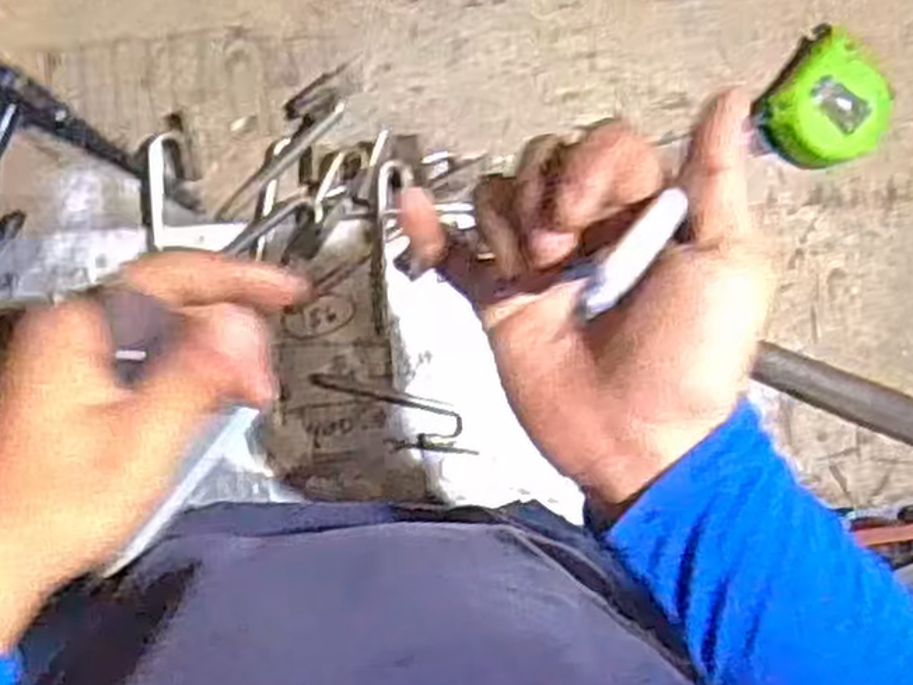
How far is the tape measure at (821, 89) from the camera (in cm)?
61.2
